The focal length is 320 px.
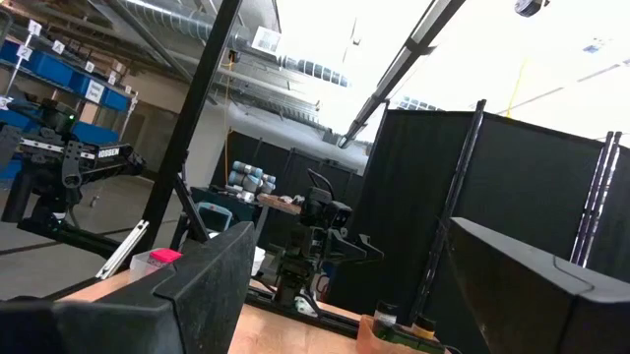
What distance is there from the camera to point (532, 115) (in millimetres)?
2875

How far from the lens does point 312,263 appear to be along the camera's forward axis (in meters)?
0.739

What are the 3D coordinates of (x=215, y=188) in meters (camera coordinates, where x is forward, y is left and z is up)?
(3.039, 0.975, -0.090)

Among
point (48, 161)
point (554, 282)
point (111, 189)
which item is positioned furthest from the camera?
point (111, 189)

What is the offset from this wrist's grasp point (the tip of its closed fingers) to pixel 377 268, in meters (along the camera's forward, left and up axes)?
(1.449, -0.282, -0.422)

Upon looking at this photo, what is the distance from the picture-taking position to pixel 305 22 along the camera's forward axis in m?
3.152

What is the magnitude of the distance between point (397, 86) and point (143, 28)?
2.988 meters

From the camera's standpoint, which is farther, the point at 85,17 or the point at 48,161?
the point at 85,17

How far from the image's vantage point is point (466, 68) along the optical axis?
2.980 meters

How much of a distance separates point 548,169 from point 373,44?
223.3cm

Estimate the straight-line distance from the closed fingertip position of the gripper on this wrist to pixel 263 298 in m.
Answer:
0.723

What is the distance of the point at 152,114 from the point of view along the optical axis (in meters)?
4.933

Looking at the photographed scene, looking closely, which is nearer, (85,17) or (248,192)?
(248,192)

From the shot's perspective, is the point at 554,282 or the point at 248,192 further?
the point at 248,192

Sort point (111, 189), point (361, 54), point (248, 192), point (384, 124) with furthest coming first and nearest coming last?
point (111, 189)
point (361, 54)
point (248, 192)
point (384, 124)

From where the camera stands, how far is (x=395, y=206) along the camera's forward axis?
1592mm

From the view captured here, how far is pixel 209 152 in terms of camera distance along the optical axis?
4824 millimetres

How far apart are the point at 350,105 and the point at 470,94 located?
155.6cm

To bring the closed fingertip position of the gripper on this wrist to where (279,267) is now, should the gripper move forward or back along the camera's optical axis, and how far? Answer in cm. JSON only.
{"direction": "forward", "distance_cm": 65.2}

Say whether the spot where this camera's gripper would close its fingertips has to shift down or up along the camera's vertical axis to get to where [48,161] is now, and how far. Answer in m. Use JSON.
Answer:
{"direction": "up", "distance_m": 0.056}

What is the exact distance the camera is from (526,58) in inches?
102.72

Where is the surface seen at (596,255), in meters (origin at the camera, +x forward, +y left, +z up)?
(1.296, -1.141, -0.313)

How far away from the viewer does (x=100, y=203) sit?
441.1 centimetres

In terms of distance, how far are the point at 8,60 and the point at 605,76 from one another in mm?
5096

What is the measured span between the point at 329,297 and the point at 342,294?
3.18 inches

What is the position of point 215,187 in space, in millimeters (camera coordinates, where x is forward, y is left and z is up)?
(3085, 990, -82)

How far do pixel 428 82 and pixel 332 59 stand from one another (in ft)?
3.459
